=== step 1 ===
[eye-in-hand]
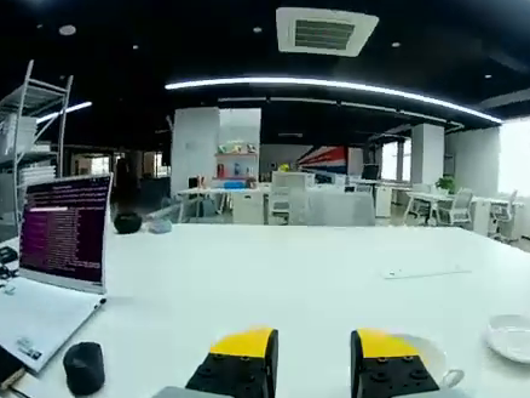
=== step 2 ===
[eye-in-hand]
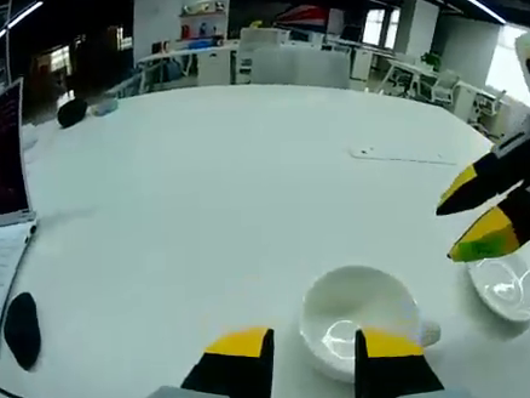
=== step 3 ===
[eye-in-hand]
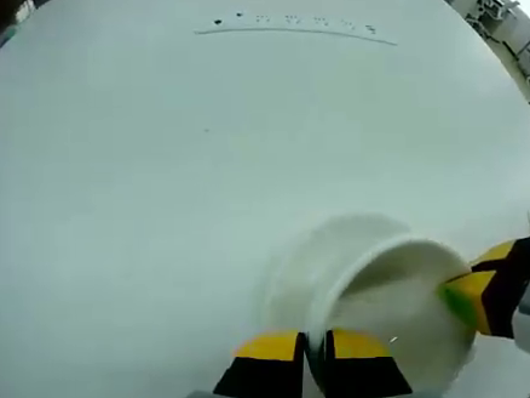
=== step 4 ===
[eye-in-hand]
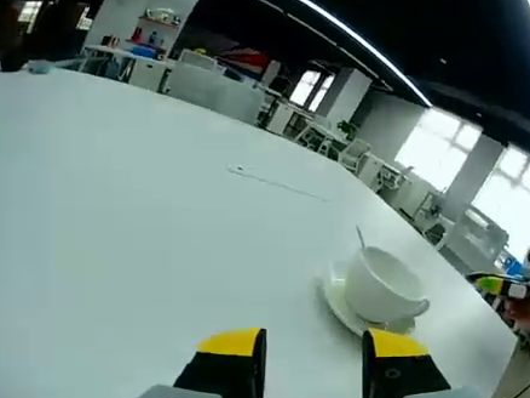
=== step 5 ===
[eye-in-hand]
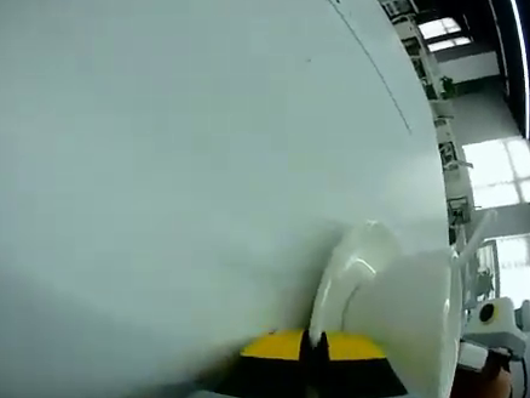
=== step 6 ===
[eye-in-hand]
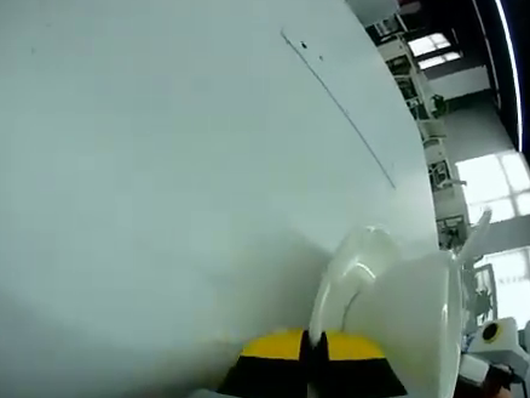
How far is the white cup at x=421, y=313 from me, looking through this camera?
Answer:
around 0.3 feet
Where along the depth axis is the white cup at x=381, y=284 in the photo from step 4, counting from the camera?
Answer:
around 0.7 feet
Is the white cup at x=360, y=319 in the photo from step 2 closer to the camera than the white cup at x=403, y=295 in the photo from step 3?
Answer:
no
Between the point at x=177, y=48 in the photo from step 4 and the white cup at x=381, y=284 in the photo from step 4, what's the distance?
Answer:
around 18.5 feet
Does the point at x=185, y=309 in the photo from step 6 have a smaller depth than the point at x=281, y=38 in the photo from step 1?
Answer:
yes
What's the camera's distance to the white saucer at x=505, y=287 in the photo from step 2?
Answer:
around 0.8 feet
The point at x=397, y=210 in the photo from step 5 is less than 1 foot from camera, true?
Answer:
yes
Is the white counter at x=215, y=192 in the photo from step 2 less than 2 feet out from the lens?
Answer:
yes
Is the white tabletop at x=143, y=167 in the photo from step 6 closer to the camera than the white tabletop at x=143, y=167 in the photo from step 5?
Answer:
no
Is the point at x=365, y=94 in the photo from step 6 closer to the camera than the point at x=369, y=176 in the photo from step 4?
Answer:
yes
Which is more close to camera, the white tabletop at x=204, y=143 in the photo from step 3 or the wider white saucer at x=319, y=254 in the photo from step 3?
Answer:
the wider white saucer
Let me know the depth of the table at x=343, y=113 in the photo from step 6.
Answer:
around 1.0 feet
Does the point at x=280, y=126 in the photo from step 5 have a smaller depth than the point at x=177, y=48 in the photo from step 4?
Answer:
yes
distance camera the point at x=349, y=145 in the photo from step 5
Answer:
around 0.6 feet
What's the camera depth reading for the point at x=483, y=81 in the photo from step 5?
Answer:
around 13.2 feet
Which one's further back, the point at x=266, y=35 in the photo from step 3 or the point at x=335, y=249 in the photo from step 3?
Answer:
the point at x=266, y=35 in the photo from step 3
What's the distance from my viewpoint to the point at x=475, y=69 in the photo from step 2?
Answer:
around 12.2 feet
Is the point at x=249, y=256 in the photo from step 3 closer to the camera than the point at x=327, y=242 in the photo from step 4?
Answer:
yes
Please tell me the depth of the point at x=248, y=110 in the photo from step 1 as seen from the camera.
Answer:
around 13.7 feet
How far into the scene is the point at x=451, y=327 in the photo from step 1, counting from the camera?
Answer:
around 1.0 feet
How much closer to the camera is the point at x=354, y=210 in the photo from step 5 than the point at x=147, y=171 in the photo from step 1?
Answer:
16.7 feet
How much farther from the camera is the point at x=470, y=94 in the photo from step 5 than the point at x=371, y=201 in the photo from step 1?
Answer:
10.3 feet
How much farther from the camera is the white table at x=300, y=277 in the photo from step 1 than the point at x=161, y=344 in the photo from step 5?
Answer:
1.7 feet
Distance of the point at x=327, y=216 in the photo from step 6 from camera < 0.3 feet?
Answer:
no
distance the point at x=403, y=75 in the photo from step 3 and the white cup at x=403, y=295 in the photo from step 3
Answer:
around 1.0 feet
